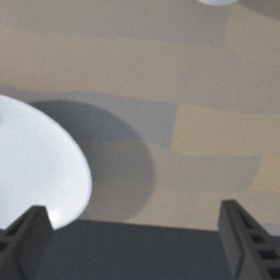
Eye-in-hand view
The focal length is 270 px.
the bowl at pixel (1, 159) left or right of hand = left
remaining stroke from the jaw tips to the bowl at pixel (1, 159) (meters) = 0.132
